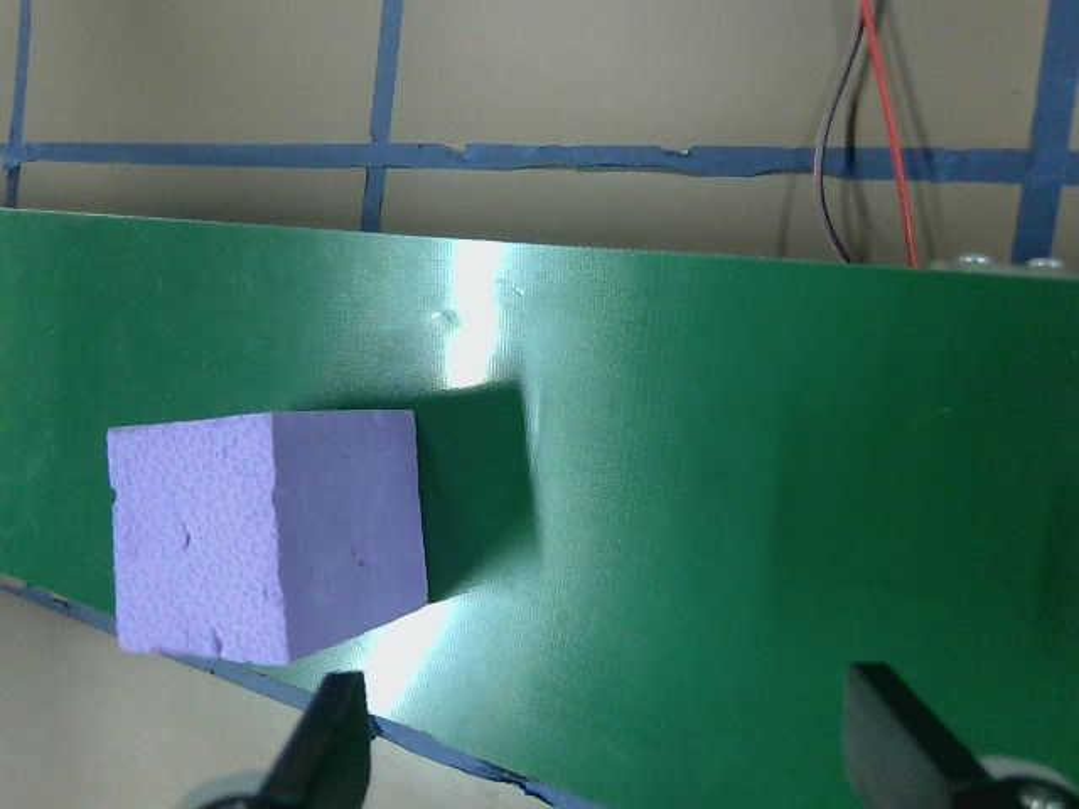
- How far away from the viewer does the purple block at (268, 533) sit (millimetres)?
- About 180 mm.
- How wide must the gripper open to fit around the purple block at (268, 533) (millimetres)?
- It measures about 80 mm.
